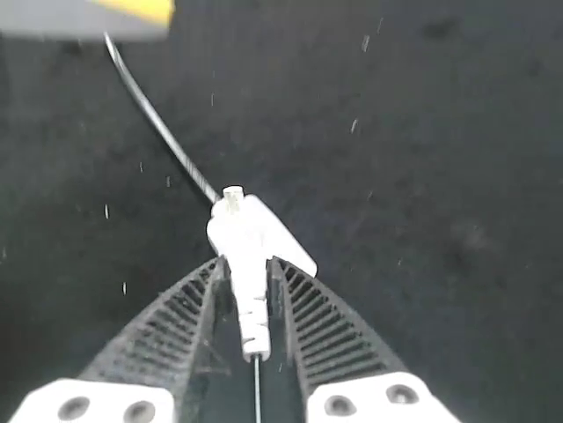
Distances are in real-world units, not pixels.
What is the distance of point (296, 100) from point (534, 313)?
16.0 cm

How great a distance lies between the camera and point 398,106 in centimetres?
22.3

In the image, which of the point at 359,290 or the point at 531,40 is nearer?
the point at 359,290

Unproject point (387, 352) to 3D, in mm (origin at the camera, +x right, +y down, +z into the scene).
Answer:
(24, 31, 85)

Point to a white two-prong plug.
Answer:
(251, 232)

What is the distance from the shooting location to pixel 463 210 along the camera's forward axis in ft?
0.68

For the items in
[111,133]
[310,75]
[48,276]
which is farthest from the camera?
[310,75]

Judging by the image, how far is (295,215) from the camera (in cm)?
19.8

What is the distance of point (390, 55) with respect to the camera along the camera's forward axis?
0.769ft

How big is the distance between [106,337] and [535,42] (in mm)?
292

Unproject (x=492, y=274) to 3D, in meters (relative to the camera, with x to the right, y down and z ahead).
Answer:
(0.106, 0.034, 0.197)

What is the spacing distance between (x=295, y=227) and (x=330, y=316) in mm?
99

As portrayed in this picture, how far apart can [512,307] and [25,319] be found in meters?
0.22

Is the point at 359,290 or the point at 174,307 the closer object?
the point at 174,307

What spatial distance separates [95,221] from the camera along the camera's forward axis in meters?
0.19

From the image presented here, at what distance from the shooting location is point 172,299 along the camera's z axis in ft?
0.33

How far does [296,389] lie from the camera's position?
0.08 meters

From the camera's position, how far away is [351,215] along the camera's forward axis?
200mm
